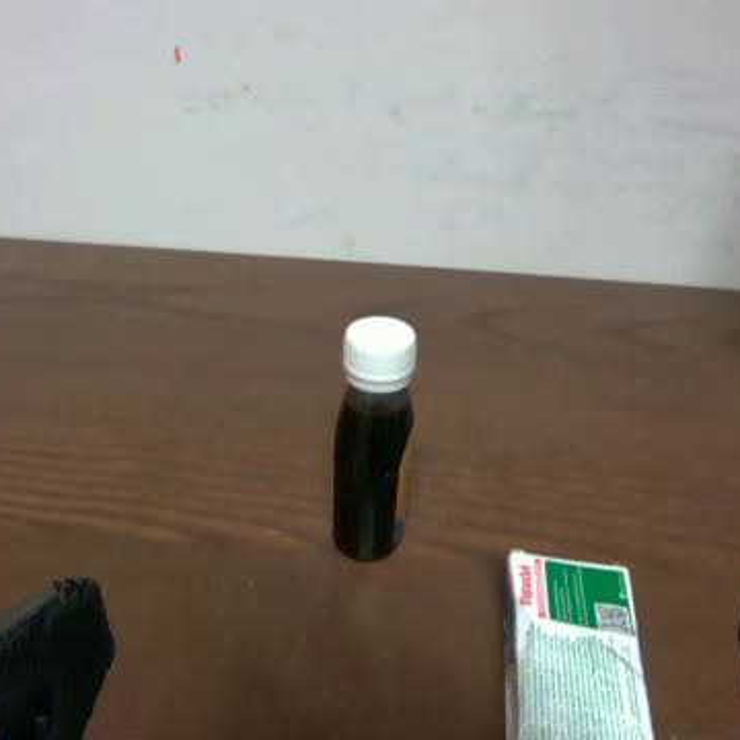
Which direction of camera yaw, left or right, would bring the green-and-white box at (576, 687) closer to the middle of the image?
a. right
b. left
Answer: a
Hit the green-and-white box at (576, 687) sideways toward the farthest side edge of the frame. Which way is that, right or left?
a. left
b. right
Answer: a
